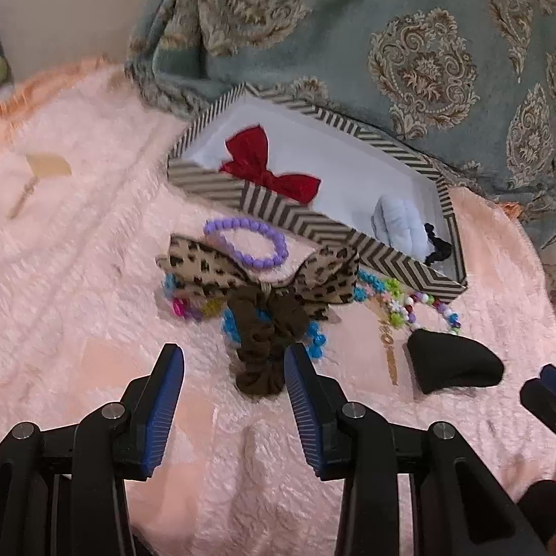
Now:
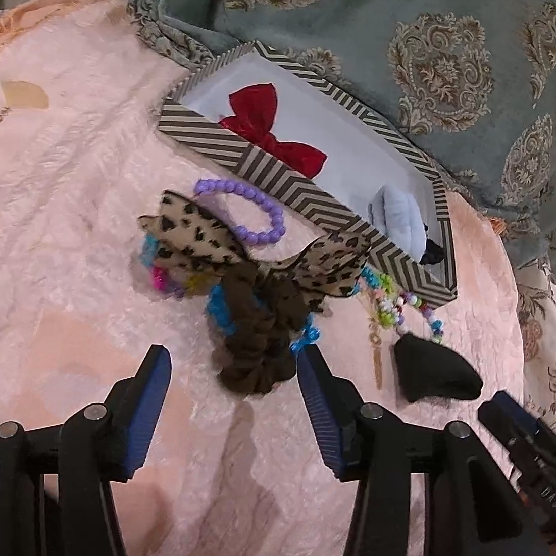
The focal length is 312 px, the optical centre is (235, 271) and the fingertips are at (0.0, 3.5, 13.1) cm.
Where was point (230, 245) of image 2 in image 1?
[233, 271]
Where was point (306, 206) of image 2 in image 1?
[306, 229]
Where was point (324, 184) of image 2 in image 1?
[323, 206]
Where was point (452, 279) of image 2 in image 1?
[462, 272]
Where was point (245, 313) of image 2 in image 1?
[248, 326]
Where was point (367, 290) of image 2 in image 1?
[375, 295]
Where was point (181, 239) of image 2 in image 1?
[190, 271]
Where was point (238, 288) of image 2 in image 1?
[241, 306]
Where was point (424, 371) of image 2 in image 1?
[439, 363]
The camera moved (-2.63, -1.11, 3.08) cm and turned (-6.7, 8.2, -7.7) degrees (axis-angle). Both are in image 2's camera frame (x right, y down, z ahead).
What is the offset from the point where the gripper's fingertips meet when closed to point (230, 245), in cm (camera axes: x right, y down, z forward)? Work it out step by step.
Match in image 1: (233, 271)
Lens distortion: small
Corrected for the turn = (233, 271) rotated by (6.7, -8.2, 7.7) degrees = (190, 231)
Shift in x = 190 - 230 = -40 px
Pixels from centre = 190 - 235 = -45 px
Depth = (focal length * move right - pixels from centre * move ahead) / shift = (312 * (-2.63) - (-45) * 3.08) / (-40) = (-820.56 - (-138.6)) / (-40) = -681.96 / (-40) = 17.0 cm
Right of the camera = (x - centre x) * depth / focal length = (230 - 235) * 17.0 / 312 = -0.3 cm
Down from the camera = (y - centre y) * depth / focal length = (245 - 271) * 17.0 / 312 = -1.4 cm
From the fingertips = (right, down, depth) - fingertips = (-0.3, -1.4, 17.0) - (0.0, 3.5, 13.1) = (-0.3, -4.9, 3.9) cm
Would closing now pinch that exact spot? no
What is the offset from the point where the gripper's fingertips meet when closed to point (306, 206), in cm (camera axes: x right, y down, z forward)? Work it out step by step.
Match in image 1: (306, 229)
Lens distortion: small
Corrected for the turn = (306, 229) rotated by (6.7, -8.2, 7.7) degrees = (269, 200)
Shift in x = 269 - 306 = -37 px
Pixels from centre = 269 - 235 = 34 px
Depth = (focal length * move right - pixels from centre * move ahead) / shift = (312 * (-2.63) - 34 * 3.08) / (-37) = (-820.56 - 104.72) / (-37) = -925.28 / (-37) = 25.0 cm
Right of the camera ~ 5.9 cm
Down from the camera ~ -5.4 cm
From the fingertips = (right, down, depth) - fingertips = (5.9, -5.4, 25.0) - (0.0, 3.5, 13.1) = (5.9, -8.9, 11.9) cm
Would closing now pinch that exact spot? no
